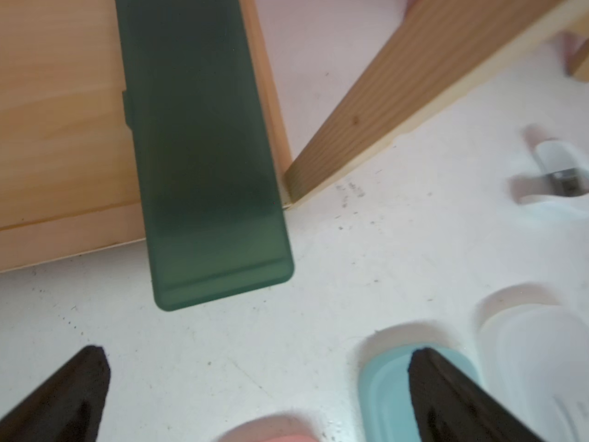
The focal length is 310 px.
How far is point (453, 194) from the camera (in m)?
0.235
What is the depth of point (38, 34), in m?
0.181
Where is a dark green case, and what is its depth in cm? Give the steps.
Position in the image: (218, 246)
Edge pixels: (128, 125), (260, 104)
Size in the image = √((260 - 128)² + (125 - 104)²) = 134 px
Actual size ≈ 6.9 cm
Depth = focal length × actual size / size in the image = 310 × 6.9 / 134 = 16.0 cm
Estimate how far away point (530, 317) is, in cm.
21.2
